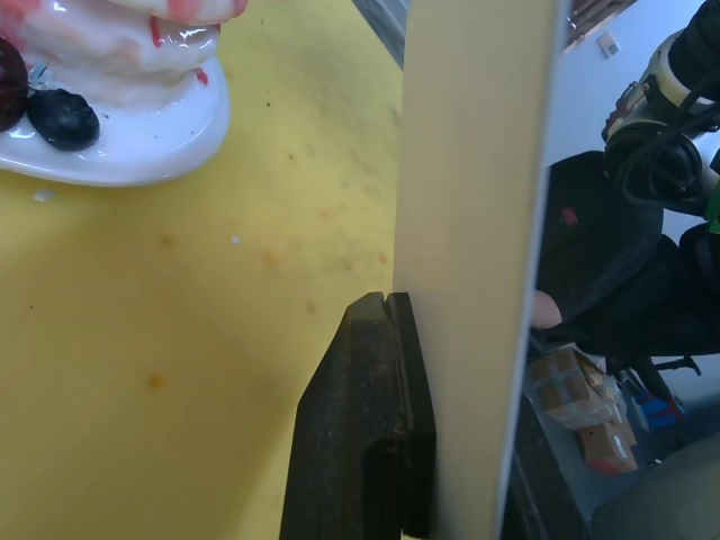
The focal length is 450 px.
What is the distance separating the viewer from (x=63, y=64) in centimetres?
10.5

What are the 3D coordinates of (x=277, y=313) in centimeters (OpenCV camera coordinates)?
(-2.9, 1.4, 15.0)

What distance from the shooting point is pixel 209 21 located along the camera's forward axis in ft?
0.389

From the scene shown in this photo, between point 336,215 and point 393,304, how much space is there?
132 mm

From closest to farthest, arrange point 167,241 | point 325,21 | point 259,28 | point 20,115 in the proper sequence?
point 20,115
point 167,241
point 259,28
point 325,21

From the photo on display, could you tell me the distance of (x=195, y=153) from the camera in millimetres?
139

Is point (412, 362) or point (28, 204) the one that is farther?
point (28, 204)

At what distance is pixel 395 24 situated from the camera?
0.460 meters

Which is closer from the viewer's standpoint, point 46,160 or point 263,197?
point 46,160

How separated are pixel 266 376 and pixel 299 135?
127mm

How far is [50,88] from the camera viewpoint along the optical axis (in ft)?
0.349

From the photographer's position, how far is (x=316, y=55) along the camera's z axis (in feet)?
0.884

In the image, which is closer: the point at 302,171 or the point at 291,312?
the point at 291,312

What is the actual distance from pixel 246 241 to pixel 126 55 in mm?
66

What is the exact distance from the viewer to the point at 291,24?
0.864 feet

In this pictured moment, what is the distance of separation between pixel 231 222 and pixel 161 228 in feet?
0.088

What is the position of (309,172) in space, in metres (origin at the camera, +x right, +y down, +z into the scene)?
(-0.024, -0.046, 0.206)

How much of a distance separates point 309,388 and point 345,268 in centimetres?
12.7

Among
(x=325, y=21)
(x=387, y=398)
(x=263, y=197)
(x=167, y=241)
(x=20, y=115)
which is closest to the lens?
(x=387, y=398)

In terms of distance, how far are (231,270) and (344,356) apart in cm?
8.7

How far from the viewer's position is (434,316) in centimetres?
6.3

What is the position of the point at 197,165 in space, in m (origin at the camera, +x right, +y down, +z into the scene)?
(-0.052, -0.033, 0.138)

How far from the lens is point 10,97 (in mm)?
97
